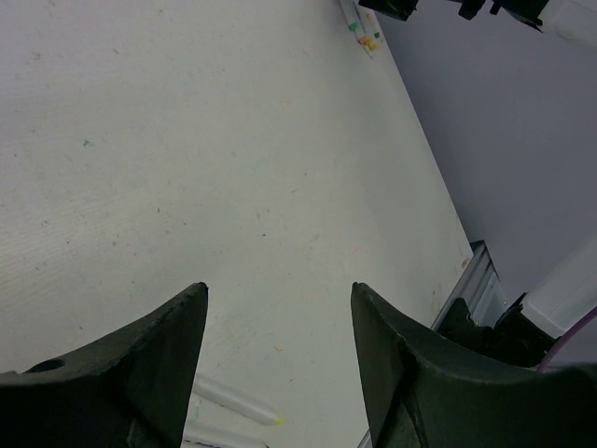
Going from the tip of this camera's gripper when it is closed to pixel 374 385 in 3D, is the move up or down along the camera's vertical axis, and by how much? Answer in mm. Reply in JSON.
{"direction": "down", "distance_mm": 22}

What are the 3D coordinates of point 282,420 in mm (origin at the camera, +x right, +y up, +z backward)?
(-20, -176, -328)

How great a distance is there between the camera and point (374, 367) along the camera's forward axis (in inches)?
4.18

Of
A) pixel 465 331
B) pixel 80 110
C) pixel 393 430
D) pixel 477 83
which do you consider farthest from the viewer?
pixel 477 83

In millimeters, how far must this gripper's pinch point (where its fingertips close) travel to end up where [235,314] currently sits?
187

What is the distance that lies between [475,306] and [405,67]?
1.557 feet

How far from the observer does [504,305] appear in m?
0.762

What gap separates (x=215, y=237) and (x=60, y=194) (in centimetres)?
12.1

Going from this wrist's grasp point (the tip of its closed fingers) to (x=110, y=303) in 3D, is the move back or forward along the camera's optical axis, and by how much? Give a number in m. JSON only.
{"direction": "forward", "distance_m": 0.104}

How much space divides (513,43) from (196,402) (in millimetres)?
690

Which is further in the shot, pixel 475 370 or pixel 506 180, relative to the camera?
pixel 506 180

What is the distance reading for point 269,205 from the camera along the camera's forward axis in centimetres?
37.6

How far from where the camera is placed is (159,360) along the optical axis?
0.094 metres

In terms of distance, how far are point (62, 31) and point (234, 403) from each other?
319 mm

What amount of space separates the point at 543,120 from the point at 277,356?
1.940ft

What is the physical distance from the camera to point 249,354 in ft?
1.050

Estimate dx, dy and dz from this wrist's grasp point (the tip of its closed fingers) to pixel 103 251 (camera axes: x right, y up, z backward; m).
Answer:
(-0.135, 0.007, -0.109)

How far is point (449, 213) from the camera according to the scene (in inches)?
27.20

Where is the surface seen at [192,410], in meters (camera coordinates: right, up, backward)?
(-0.085, -0.140, -0.275)

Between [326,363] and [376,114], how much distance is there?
389 mm

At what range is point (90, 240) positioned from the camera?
25.3cm

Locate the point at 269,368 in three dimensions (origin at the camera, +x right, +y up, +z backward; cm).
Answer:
(-3.2, -12.9, -33.1)

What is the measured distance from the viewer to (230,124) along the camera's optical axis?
0.366m

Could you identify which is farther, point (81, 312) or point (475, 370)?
point (81, 312)

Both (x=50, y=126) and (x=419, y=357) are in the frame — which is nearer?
(x=419, y=357)

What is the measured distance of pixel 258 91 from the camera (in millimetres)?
404

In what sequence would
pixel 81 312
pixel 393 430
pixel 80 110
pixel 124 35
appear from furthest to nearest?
pixel 124 35
pixel 80 110
pixel 81 312
pixel 393 430
